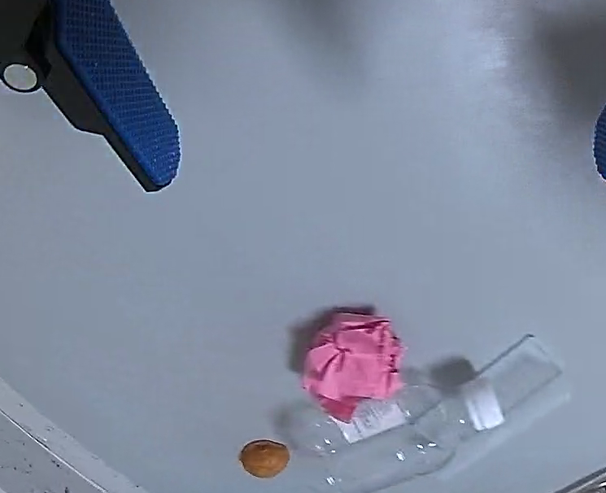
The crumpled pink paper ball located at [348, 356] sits 26.7 centimetres from the camera.
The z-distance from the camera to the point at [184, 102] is 24.0 centimetres.
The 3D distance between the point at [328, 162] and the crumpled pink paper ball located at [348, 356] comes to 10.4 centimetres.
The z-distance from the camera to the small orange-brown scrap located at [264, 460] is 33.5 centimetres.
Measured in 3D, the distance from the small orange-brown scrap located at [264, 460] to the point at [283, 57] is 26.4 centimetres.
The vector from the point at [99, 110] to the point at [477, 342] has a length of 27.1 centimetres.
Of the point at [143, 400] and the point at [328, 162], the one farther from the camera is the point at [143, 400].
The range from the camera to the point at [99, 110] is 8.7 centimetres.
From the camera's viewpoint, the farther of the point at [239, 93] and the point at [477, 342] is the point at [477, 342].
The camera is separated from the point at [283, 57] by 22.9 centimetres.
